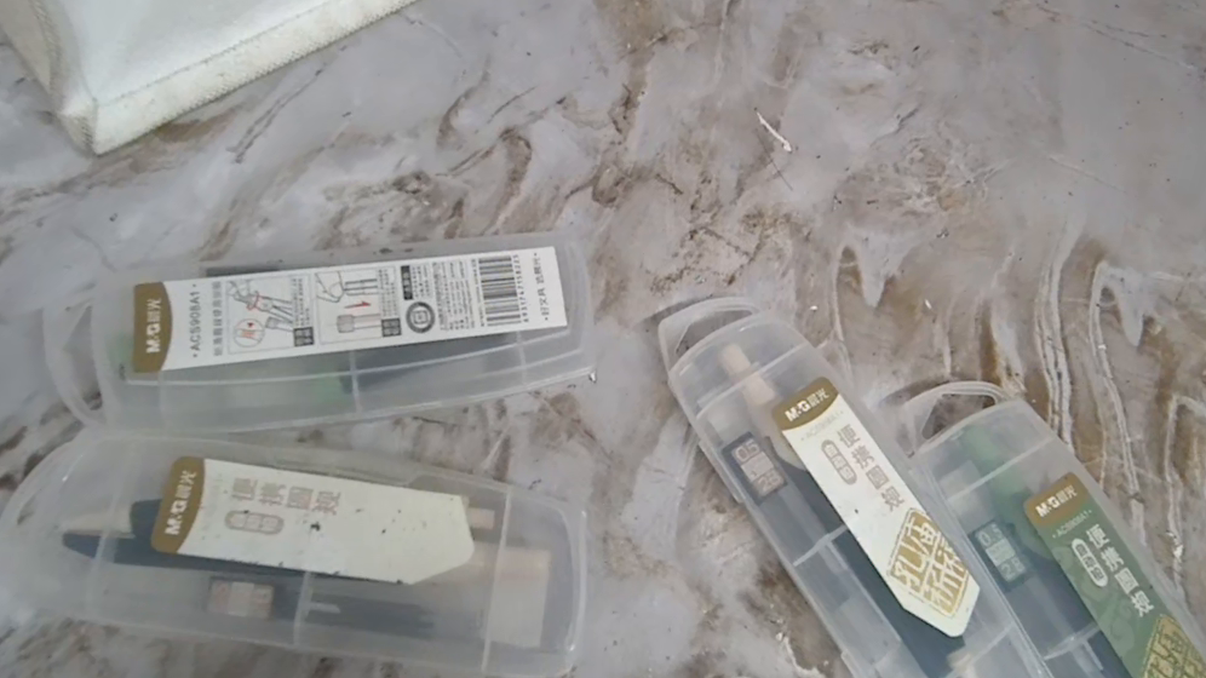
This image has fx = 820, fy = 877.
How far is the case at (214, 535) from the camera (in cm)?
20.7
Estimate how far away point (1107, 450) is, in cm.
26.1
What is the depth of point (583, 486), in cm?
23.2
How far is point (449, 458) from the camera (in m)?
0.228
